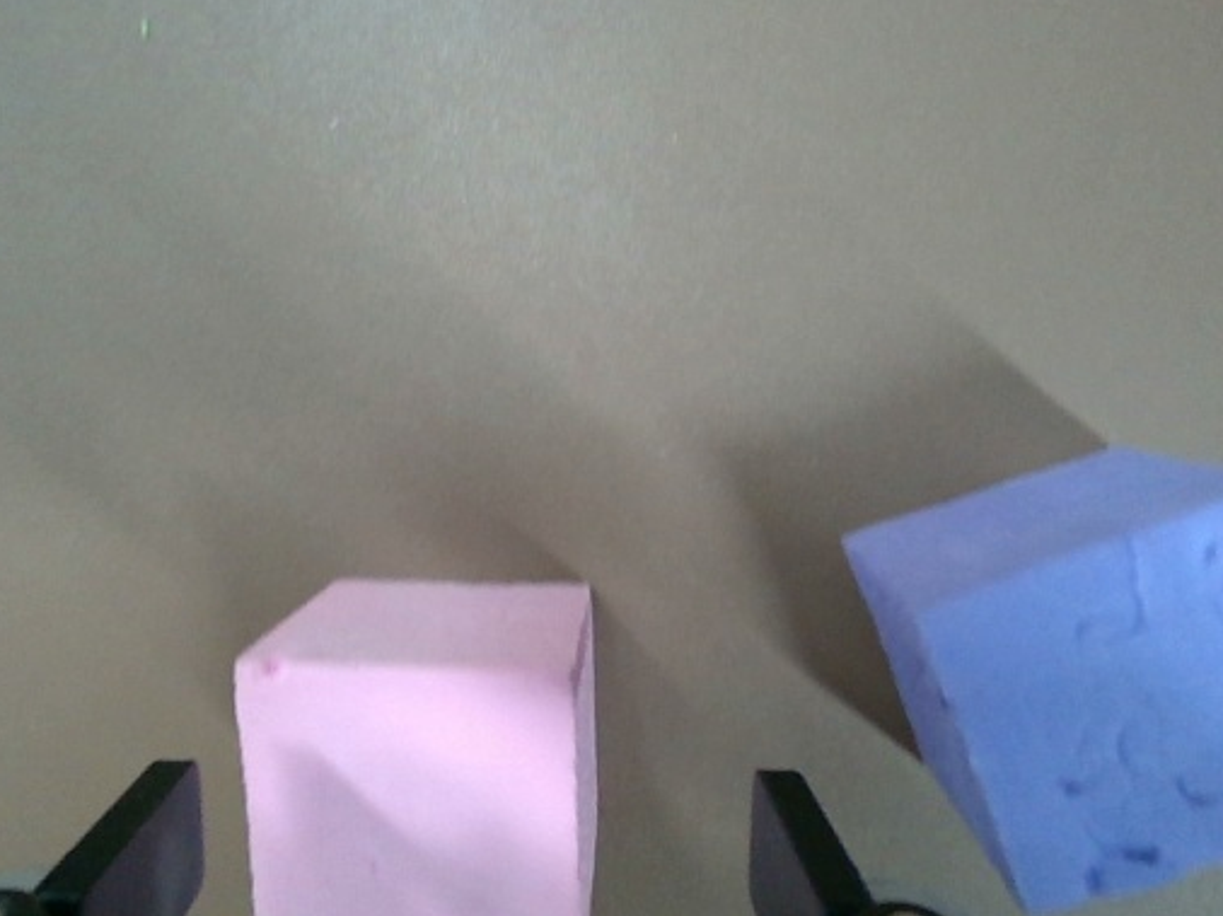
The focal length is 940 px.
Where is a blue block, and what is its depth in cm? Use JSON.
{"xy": [1091, 617], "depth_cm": 15.3}
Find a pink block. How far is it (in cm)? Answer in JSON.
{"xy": [414, 714], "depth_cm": 17.0}
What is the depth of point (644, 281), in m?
0.21
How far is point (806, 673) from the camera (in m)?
0.22
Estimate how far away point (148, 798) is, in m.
0.14
